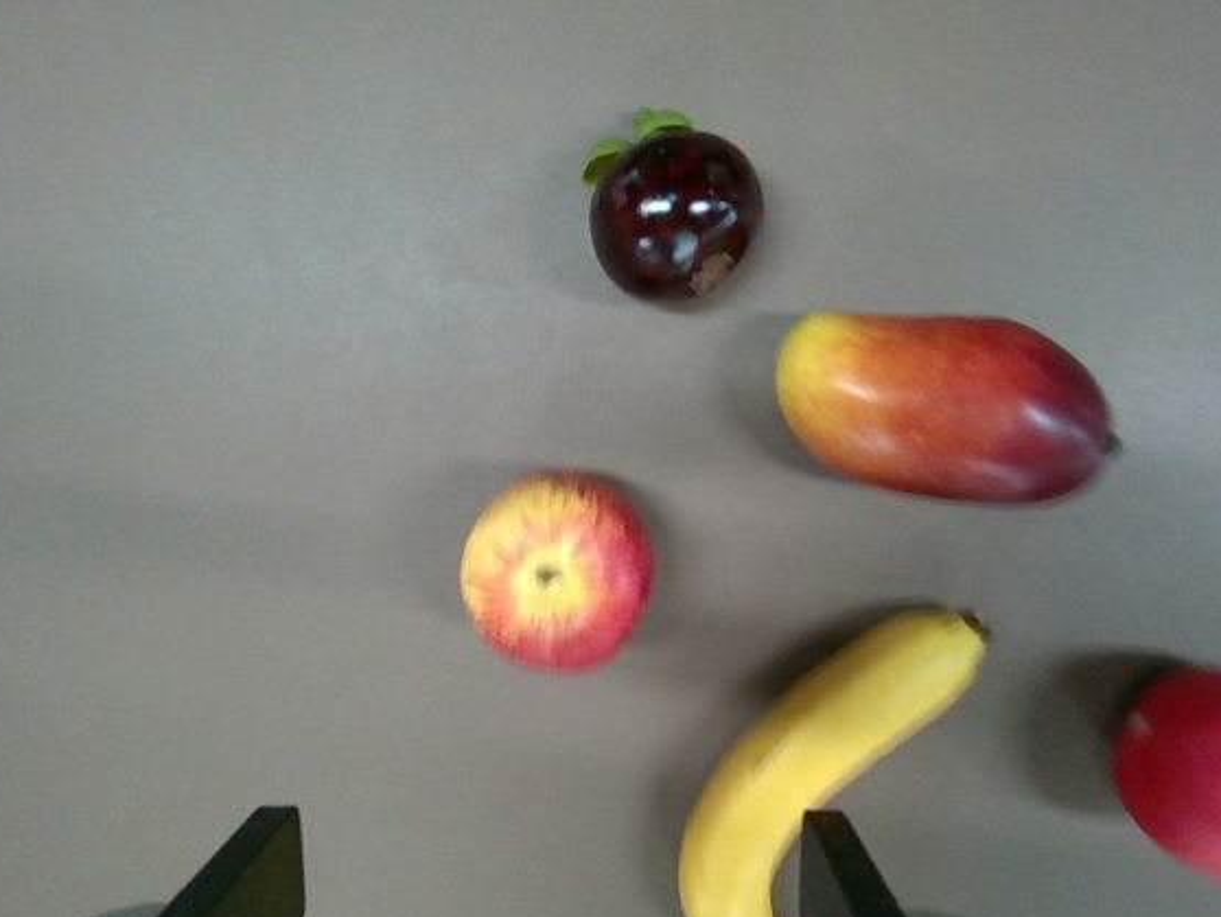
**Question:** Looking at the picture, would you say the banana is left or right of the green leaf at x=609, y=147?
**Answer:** Right

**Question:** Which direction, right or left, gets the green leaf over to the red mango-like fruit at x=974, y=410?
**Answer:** Right

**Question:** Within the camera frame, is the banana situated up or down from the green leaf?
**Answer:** Down

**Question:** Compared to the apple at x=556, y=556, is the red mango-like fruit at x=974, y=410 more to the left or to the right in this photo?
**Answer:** Right

